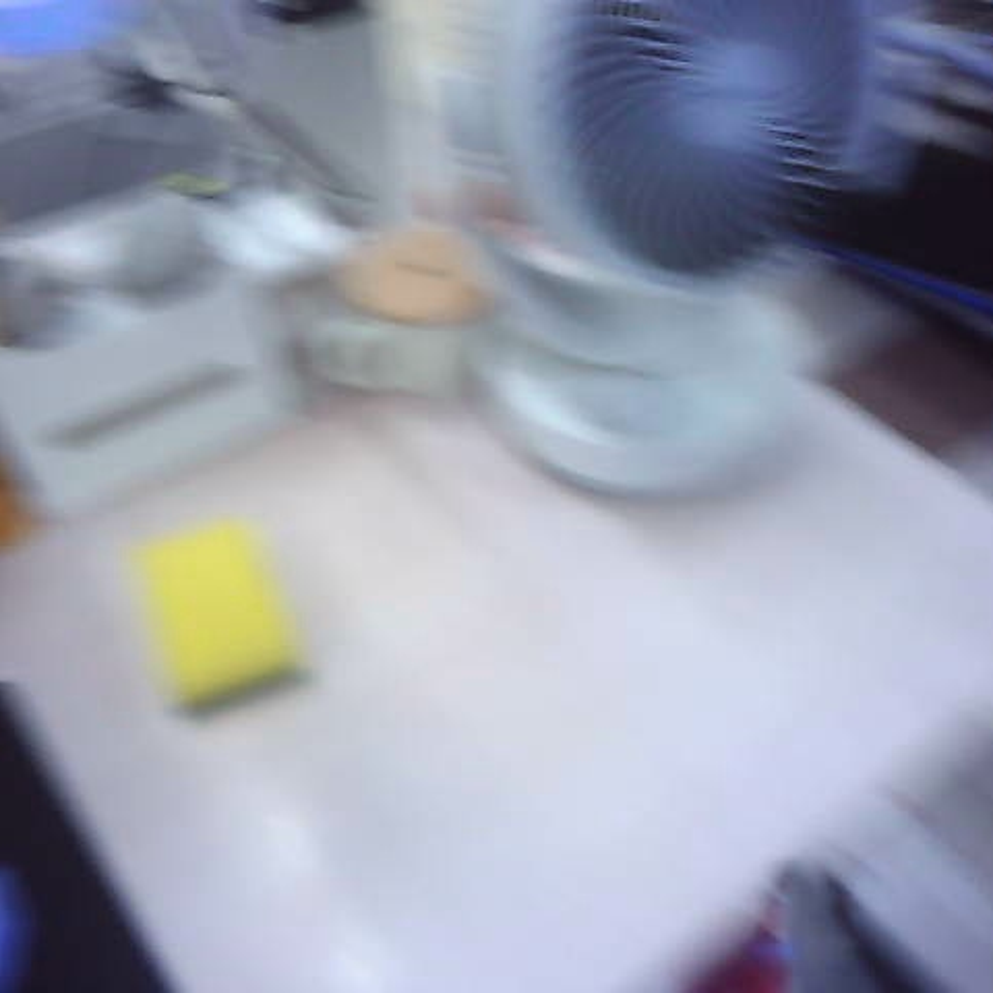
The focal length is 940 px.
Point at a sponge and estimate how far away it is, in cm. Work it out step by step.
Pixel: (220, 615)
Endpoints: (156, 631), (278, 590)
Apparent size = √((278 − 156)² + (631 − 590)²) = 129 px
True size ≈ 6.6 cm
Distance = focal length × true size ÷ apparent size = 940 × 6.6 ÷ 129 = 48.1 cm
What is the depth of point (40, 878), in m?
0.440
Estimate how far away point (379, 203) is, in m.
0.802
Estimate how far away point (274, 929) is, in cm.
42.4
